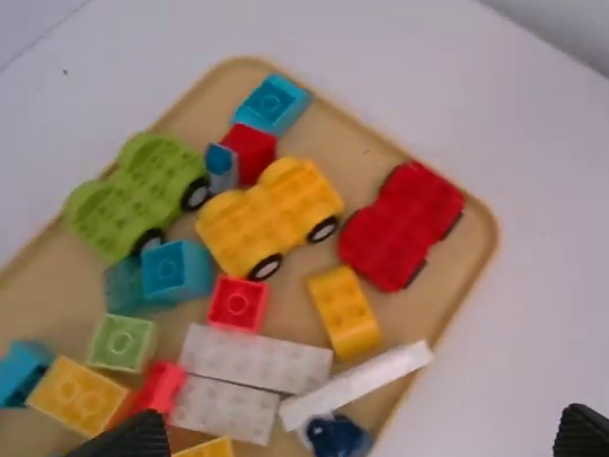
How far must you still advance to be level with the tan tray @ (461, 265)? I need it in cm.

approximately 23.0 cm

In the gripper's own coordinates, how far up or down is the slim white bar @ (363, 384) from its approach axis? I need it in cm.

10.2 cm down

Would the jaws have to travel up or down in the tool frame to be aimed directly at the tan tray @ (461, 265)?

down

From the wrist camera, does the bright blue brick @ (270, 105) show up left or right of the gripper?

left

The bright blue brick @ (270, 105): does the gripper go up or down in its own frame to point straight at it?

up

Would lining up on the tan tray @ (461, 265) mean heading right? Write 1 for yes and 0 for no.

1

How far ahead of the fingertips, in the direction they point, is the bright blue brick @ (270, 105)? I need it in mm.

approximately 288 mm

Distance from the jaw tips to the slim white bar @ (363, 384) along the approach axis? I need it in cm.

approximately 13.6 cm

